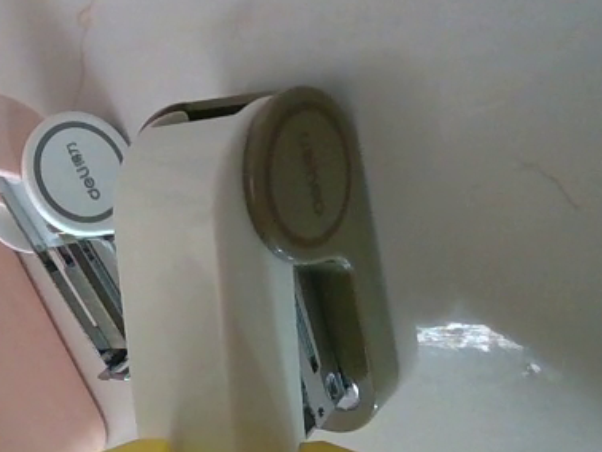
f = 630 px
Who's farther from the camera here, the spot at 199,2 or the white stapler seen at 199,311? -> the spot at 199,2
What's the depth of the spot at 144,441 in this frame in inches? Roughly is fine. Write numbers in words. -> three inches
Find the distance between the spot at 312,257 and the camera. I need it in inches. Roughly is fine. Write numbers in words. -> four inches
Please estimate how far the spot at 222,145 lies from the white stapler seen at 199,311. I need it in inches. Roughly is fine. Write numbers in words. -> one inch
